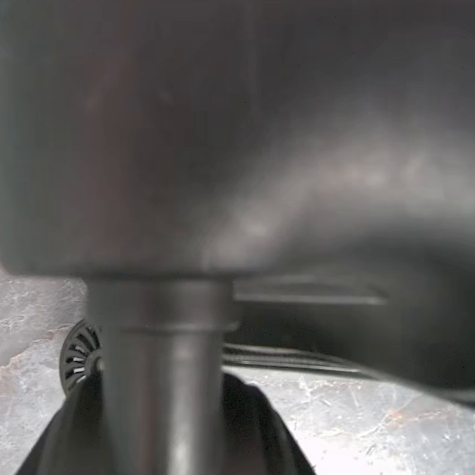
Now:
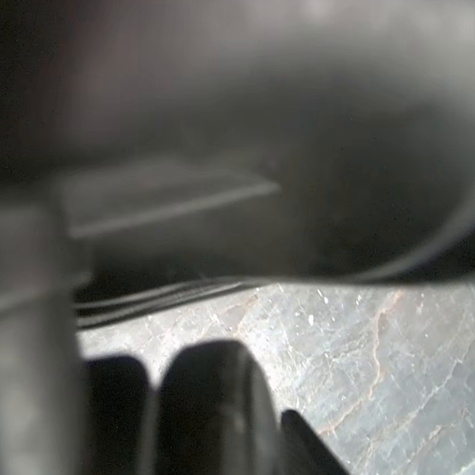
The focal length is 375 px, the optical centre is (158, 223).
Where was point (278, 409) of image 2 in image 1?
out of view
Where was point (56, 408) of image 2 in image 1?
moved
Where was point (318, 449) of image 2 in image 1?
on the gripper
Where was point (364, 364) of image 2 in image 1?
out of view
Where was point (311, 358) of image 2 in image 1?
out of view
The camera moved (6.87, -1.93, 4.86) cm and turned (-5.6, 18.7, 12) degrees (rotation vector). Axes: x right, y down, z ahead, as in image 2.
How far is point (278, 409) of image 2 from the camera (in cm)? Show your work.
Match in image 1: out of view, so can't triangulate
Depth ~ 25.8 cm
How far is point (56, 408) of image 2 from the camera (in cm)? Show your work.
Match in image 1: it moved, so can't triangulate
Depth ~ 4.7 cm
